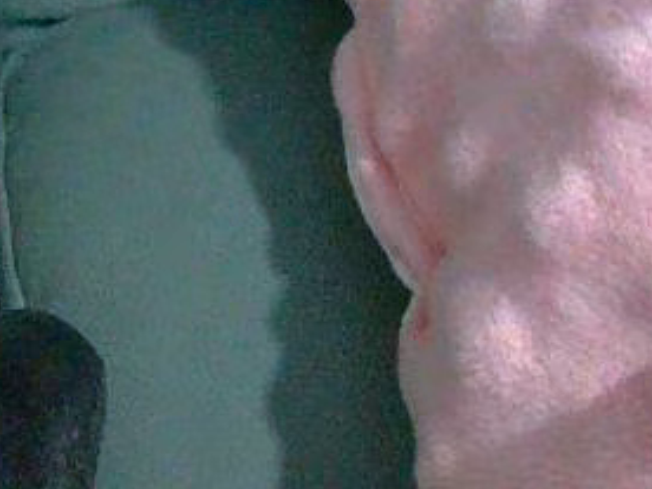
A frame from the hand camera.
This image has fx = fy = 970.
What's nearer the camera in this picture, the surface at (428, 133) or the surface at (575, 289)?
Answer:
The surface at (575, 289)
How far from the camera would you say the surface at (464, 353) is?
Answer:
12.4 cm
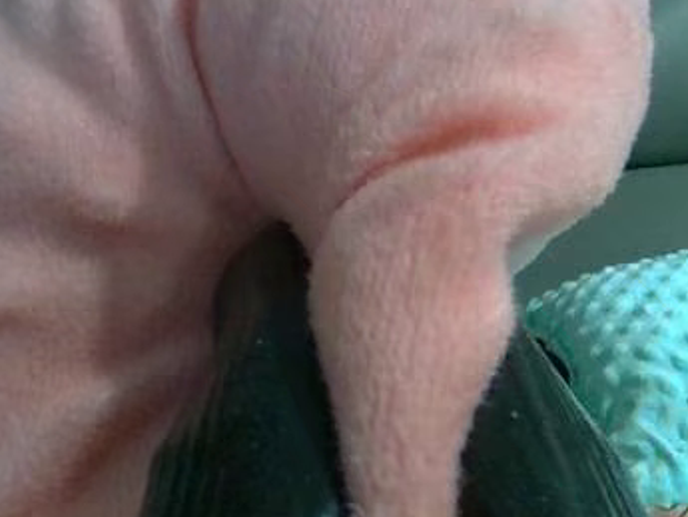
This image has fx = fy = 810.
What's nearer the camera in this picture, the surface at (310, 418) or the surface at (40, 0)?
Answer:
The surface at (310, 418)
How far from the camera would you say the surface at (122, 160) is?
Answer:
9.9 cm
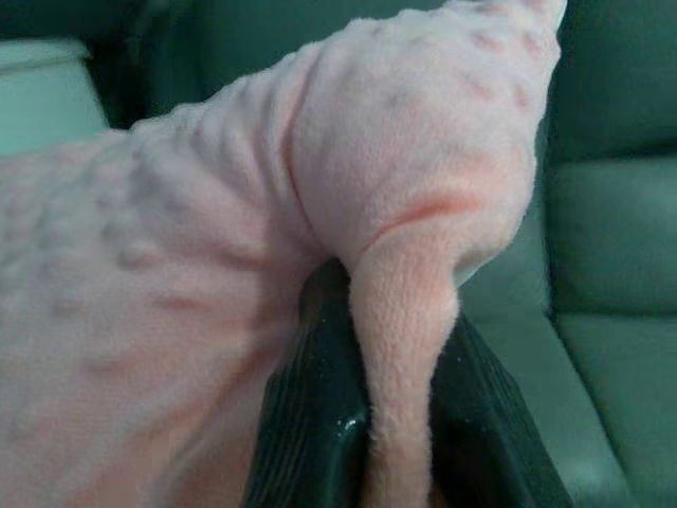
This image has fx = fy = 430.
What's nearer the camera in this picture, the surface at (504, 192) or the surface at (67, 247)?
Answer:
The surface at (504, 192)
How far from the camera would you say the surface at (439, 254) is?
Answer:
6.3 cm
